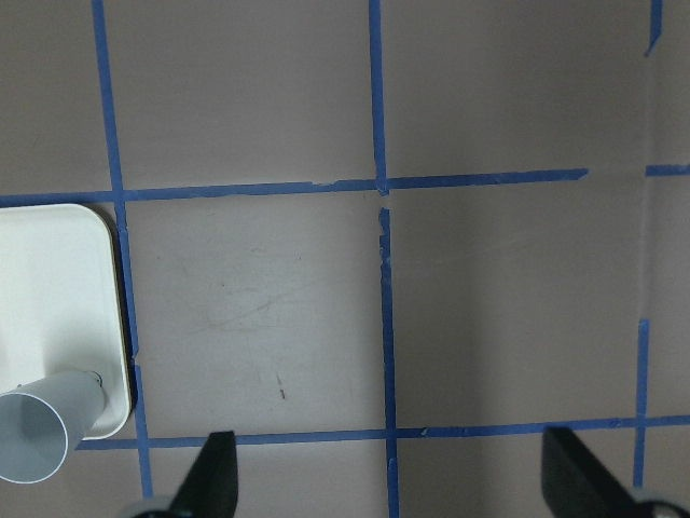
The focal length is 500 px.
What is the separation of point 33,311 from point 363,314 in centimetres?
30.6

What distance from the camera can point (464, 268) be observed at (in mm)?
461

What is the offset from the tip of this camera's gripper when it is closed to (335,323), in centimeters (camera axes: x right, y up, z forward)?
(-2.4, -0.1, 30.8)

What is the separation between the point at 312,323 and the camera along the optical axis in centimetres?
46.8

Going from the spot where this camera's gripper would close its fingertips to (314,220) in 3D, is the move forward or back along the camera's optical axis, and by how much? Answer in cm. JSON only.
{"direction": "forward", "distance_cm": 29.5}

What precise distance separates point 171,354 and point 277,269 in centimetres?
13.0

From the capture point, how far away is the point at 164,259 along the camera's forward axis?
0.46 metres

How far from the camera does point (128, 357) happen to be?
473mm

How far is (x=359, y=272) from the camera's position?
1.514ft

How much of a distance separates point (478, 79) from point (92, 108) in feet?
1.12

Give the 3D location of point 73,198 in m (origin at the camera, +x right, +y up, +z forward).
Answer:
(-0.248, 0.057, 0.452)

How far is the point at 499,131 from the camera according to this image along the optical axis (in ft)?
1.46

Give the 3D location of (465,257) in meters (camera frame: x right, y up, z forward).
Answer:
(0.108, 0.003, 0.460)

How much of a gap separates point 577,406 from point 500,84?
1.014 feet

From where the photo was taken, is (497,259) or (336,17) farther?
(497,259)

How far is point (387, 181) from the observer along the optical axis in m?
0.45

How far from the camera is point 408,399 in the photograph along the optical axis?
1.570ft

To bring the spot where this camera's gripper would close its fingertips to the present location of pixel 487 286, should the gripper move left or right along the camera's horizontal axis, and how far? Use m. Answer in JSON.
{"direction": "right", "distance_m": 0.117}

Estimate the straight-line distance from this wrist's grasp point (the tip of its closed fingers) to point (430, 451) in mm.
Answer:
356

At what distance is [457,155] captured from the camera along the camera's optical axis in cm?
44.7

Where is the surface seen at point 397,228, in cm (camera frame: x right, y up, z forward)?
(4.5, 3.0, 45.6)

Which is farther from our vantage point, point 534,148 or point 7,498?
point 7,498

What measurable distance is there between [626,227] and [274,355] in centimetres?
34.6

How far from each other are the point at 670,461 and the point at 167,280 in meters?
0.52

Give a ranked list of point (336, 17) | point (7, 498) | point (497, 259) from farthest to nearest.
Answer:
1. point (7, 498)
2. point (497, 259)
3. point (336, 17)

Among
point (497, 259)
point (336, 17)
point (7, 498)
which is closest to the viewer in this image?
point (336, 17)

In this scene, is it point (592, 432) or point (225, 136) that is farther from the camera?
point (592, 432)
